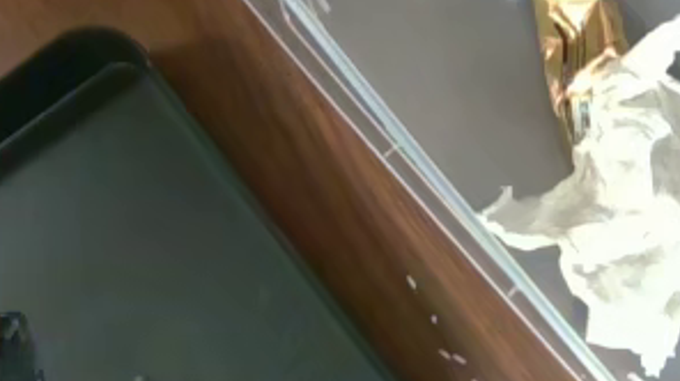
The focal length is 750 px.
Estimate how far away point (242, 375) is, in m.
0.33
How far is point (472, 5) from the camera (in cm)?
36.2
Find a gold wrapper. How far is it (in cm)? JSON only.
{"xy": [577, 14], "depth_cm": 33.3}
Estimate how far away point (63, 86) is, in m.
0.33
